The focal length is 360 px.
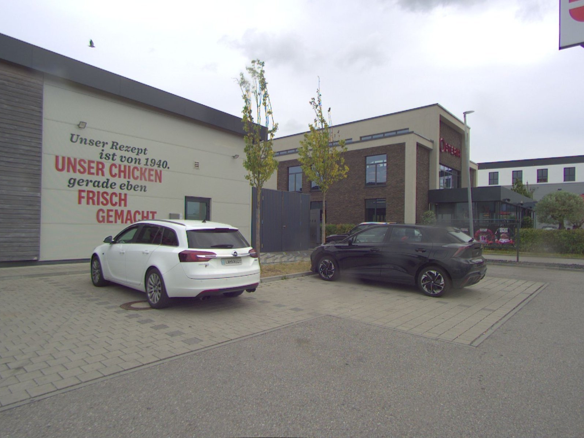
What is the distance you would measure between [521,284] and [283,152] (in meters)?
23.0

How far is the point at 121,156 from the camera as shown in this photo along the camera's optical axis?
39.8 ft

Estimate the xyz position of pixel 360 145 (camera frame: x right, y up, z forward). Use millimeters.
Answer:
(4803, 4917, 25534)

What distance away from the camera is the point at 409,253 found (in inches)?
317

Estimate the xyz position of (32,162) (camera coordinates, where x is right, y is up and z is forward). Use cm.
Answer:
(-751, 156, 1002)

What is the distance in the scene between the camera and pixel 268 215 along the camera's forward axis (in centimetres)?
1780

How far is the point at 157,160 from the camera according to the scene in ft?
43.0

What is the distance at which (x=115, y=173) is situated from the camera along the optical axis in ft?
39.2

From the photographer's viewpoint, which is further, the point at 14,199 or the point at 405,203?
the point at 405,203

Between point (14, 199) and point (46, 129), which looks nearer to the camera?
point (14, 199)

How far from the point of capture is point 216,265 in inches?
227

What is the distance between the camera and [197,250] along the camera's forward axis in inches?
223

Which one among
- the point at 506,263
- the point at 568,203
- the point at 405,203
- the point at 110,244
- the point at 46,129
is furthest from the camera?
the point at 405,203

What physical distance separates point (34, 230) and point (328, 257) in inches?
333

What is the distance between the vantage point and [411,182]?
2340 cm

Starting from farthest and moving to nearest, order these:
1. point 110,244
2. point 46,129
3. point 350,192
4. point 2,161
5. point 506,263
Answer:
point 350,192
point 506,263
point 46,129
point 2,161
point 110,244

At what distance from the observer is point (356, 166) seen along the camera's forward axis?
25.8 m

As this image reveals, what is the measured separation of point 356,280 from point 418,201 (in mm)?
17410

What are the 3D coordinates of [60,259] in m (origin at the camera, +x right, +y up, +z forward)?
(-7.09, -1.20, 10.64)

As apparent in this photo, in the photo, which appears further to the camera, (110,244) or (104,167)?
(104,167)

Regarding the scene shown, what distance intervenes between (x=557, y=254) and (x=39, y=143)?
69.6 ft

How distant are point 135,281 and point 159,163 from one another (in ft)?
25.9

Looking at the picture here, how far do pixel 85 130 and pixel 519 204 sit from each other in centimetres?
3196
